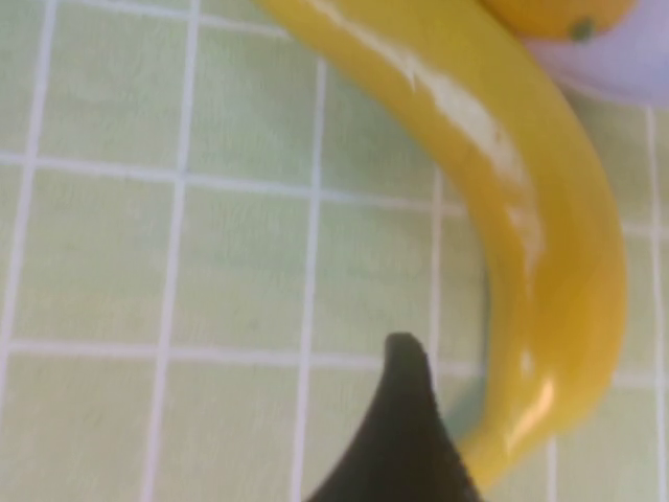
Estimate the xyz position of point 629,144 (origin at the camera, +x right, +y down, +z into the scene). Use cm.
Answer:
(11.6, -4.7, 25.0)

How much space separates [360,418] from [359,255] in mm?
53

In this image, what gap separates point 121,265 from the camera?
0.190 meters

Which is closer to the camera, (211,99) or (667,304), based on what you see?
(211,99)

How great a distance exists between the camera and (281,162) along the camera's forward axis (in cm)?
21.1

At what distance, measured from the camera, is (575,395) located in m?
0.193

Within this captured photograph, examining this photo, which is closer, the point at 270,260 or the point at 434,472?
the point at 434,472

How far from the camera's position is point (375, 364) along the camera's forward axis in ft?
0.678

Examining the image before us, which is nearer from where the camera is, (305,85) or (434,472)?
(434,472)

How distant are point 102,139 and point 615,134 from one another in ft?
0.620

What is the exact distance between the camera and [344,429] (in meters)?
0.200

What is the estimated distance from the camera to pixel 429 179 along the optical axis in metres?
0.225

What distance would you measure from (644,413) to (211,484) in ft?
0.517

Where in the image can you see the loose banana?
(523, 209)

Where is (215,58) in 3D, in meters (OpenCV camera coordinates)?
(-0.039, -0.070, 0.215)

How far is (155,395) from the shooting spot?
18.6 centimetres

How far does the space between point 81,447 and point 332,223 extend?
0.101 metres

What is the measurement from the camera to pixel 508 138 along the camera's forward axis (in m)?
0.184
